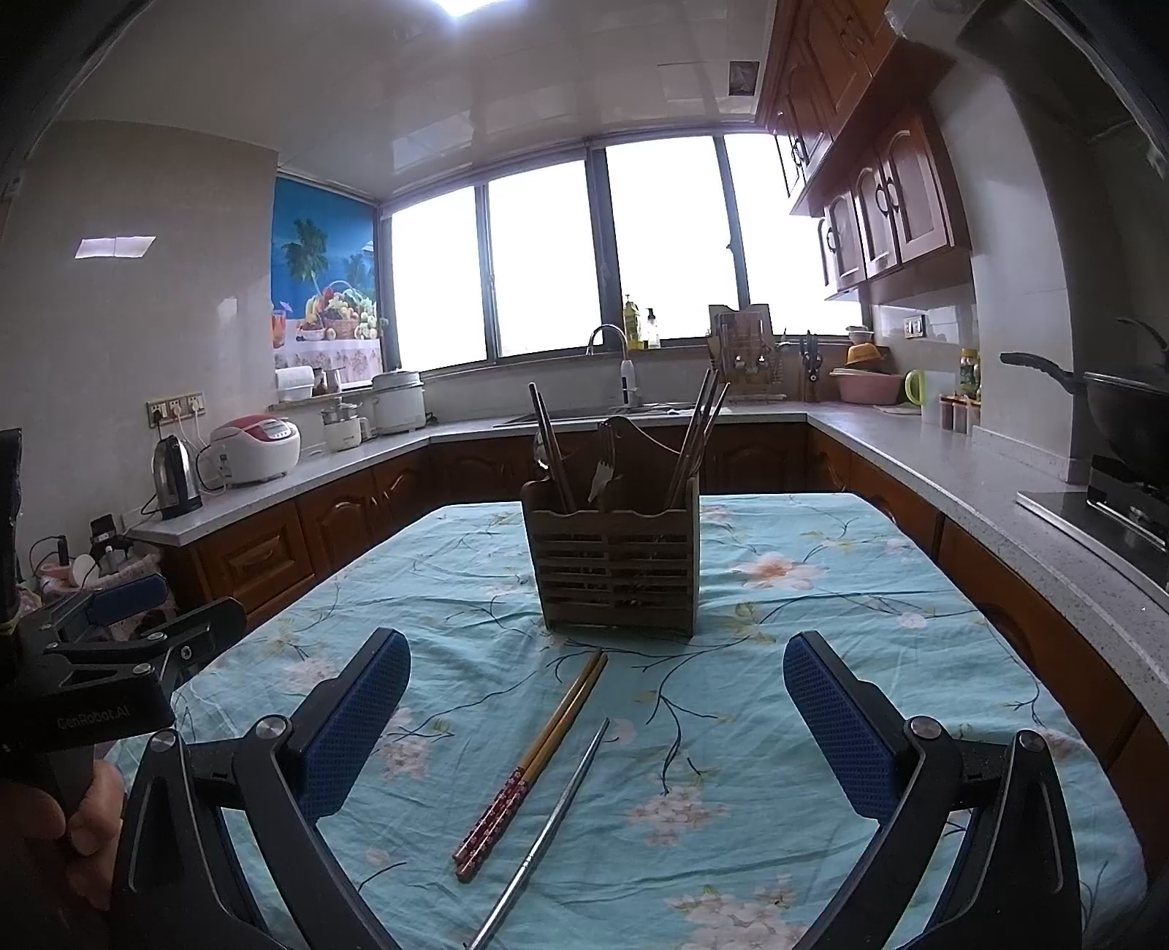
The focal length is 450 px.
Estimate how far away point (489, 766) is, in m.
0.25
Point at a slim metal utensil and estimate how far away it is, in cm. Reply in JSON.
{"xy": [546, 836], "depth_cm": 19.4}
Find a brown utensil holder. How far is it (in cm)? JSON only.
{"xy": [606, 568], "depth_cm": 38.6}
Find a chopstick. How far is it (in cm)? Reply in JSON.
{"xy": [497, 806], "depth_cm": 21.3}
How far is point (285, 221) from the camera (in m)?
1.48
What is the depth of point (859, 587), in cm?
40.6
